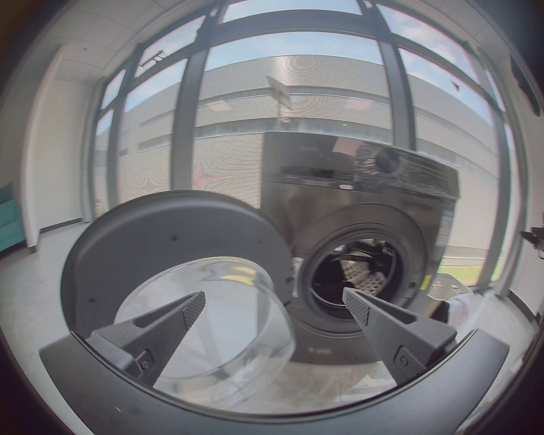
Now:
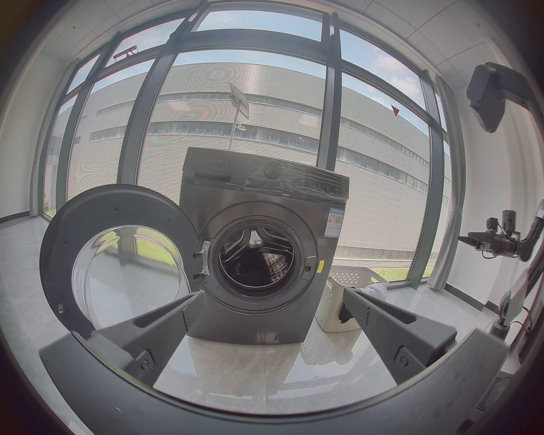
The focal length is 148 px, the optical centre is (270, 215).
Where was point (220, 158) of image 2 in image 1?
[316, 145]
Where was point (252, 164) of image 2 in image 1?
[361, 153]
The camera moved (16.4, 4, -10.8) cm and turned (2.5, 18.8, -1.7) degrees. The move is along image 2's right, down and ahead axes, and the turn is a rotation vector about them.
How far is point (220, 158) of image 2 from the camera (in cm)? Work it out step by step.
In image 1: (316, 145)
Lens distortion: too large to triangulate
Depth: about 44.8 cm
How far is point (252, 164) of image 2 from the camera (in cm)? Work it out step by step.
In image 1: (361, 153)
Lens distortion: too large to triangulate
Depth: about 46.2 cm
